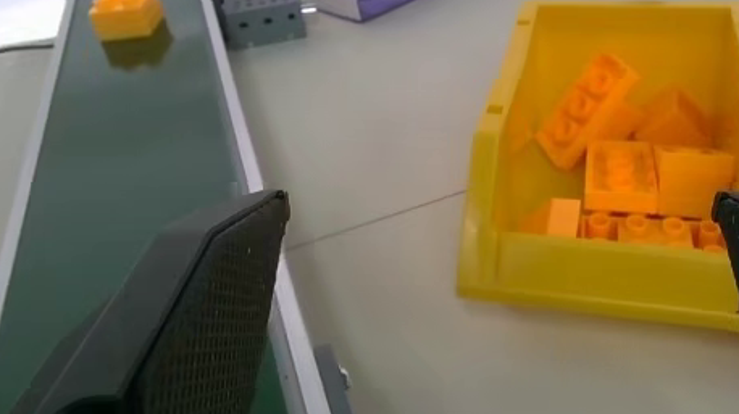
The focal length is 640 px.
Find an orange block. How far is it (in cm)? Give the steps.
Pixel: (675, 123)
Edges: (644, 114), (705, 118)
Size in pixels = √((705 - 644)² + (118 - 114)²) = 61 px
Physical size ≈ 3.3 cm
Depth = focal length × physical size / size in pixels = 640 × 3.3 / 61 = 34.6 cm
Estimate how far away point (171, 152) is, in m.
0.279
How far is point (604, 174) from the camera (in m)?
0.307
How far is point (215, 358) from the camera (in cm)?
7.2
